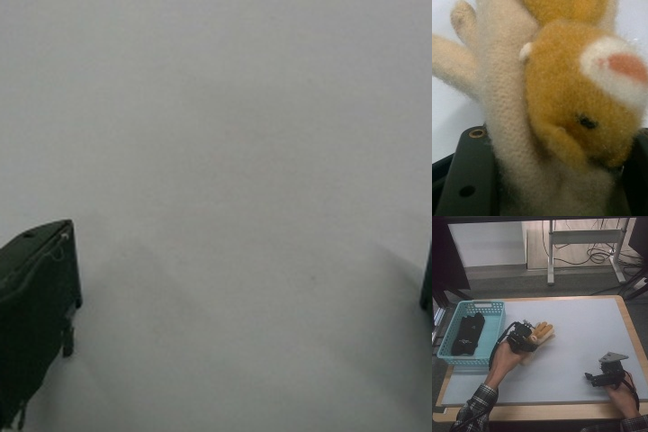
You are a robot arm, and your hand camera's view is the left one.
Relative to the camera, the spot at <22, 141> is deeper than the spot at <427, 389> by 1.3 inches.
Between the bare grey table at <242, 116> and the spot at <397, 382>, the distance is 3.5 inches.
The photo places the bare grey table at <242, 116> at a depth of 5.2 inches.
